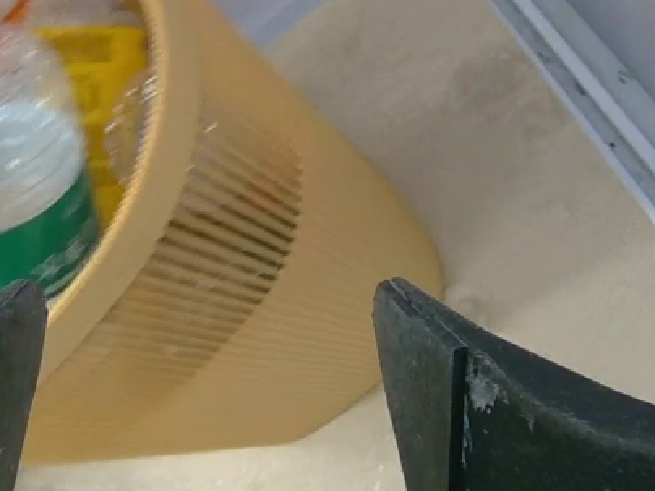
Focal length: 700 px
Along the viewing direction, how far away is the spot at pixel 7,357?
11.6 centimetres

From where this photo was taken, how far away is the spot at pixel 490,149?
48.1 centimetres

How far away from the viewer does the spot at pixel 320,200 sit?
30.6 centimetres

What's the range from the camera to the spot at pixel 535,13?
50.9 centimetres

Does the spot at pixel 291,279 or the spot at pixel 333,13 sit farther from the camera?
the spot at pixel 333,13

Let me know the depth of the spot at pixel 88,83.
28.2 centimetres

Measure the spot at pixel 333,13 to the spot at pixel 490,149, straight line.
18.6 centimetres

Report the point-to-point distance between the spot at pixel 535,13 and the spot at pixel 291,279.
31.9 centimetres

